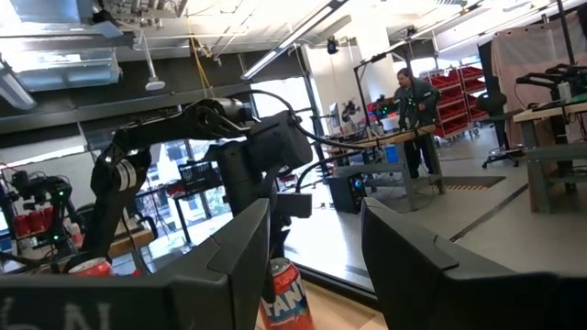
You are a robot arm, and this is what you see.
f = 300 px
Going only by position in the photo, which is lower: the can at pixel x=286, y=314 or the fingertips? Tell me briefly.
The can at pixel x=286, y=314 is lower in the photo.
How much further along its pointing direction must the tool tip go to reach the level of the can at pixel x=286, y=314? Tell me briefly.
About 7.4 in.
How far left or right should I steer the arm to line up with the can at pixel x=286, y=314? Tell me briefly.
From here, 0.7 in left.
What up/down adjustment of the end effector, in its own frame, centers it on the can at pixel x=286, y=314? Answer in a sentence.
Jog 9.9 in down.
